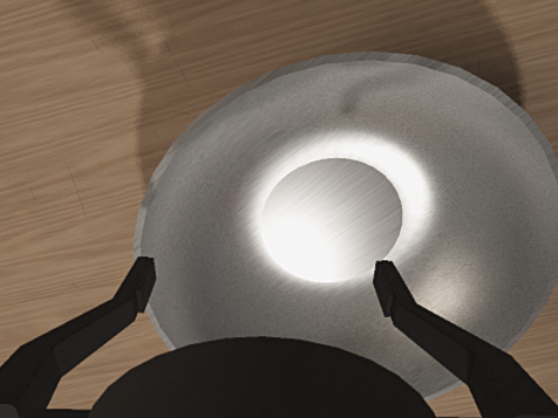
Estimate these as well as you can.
### Sideways, where's the bowl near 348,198 compared to the fingertips? No need to be exact.
right: 4 cm

### Is point 502,171 positioned less than 30 cm from the arm's fingertips?
yes

### How far in front of the tool tip does the bowl sit along the approach axis, ignoring sideways offset? No need to be exact.
approx. 7 cm

